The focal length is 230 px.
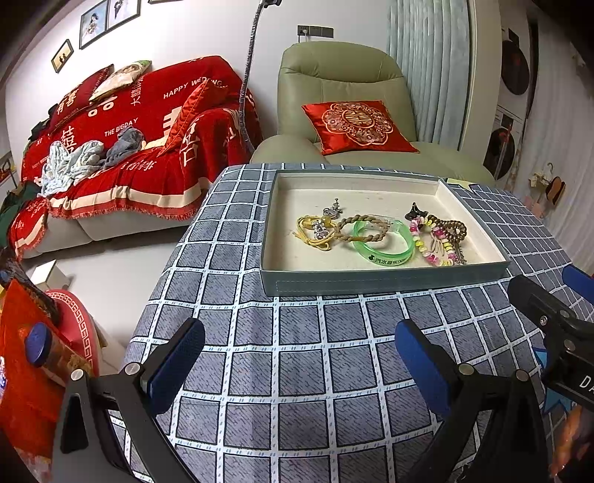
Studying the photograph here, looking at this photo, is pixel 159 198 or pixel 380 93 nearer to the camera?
pixel 159 198

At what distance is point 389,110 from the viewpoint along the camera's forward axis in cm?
100.1

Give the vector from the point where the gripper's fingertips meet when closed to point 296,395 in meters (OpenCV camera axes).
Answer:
(-0.002, 0.067, 0.013)

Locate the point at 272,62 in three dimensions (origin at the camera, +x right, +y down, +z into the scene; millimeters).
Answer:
(-187, -1312, 1151)

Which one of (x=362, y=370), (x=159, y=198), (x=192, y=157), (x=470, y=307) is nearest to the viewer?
(x=362, y=370)

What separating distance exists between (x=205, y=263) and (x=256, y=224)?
0.086m

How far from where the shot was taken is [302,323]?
18.8 cm

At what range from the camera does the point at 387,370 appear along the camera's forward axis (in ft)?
0.503

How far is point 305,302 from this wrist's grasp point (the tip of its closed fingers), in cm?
7.5

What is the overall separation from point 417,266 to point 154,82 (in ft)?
5.545

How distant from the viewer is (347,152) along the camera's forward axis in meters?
0.780

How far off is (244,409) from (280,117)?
121.8cm

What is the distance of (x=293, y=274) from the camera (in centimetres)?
18.6

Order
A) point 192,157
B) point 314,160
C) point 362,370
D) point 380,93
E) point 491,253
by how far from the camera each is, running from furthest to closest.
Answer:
point 380,93, point 192,157, point 314,160, point 491,253, point 362,370

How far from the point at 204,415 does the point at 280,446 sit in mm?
60

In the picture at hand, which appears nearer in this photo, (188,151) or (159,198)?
(188,151)

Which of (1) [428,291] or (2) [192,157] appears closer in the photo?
(1) [428,291]

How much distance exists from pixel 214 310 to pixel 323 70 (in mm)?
1271

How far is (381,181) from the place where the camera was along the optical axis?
1.141 feet

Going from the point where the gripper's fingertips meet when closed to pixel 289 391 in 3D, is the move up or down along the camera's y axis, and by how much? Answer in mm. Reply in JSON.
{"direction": "down", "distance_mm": 65}

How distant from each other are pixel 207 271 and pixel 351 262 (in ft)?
0.503

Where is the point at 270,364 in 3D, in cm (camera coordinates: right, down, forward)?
(-2.3, 8.5, 16.2)

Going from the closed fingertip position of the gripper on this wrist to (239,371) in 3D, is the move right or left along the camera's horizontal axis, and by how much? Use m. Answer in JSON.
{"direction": "left", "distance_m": 0.047}

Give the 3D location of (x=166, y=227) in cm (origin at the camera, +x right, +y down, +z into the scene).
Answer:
(-63.0, -12.6, 94.6)

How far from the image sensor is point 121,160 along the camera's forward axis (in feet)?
2.869

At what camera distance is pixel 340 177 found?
0.345 m

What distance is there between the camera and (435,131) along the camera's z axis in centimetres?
99.5
